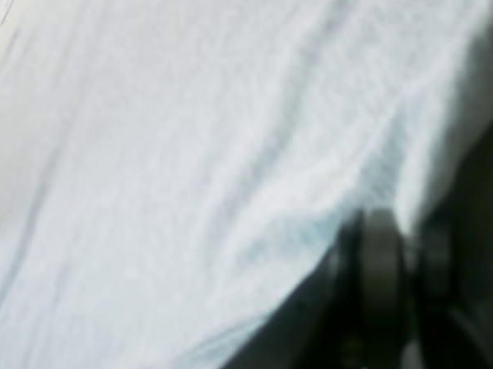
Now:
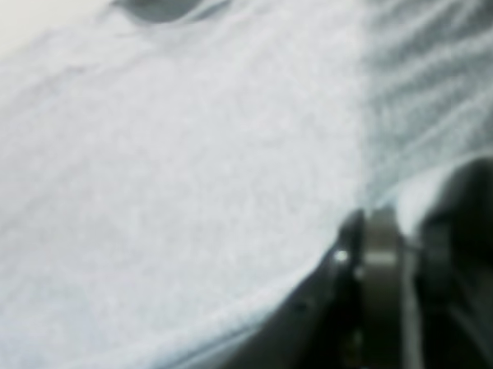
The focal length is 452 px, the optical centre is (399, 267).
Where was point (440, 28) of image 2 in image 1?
out of view
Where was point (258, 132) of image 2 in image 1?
out of view
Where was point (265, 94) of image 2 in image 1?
out of view
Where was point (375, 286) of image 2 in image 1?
moved
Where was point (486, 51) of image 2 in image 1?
out of view
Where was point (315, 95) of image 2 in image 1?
out of view
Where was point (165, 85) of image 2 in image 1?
out of view
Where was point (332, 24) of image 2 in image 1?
out of view
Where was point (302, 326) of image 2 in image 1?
on the gripper
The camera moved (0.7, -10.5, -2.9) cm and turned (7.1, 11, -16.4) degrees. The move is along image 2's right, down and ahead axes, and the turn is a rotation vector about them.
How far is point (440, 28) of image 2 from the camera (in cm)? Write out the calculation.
In image 1: out of view, so can't triangulate
Estimated depth ≈ 19.8 cm
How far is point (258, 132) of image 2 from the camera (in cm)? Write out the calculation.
In image 1: out of view, so can't triangulate
Estimated depth ≈ 22.0 cm
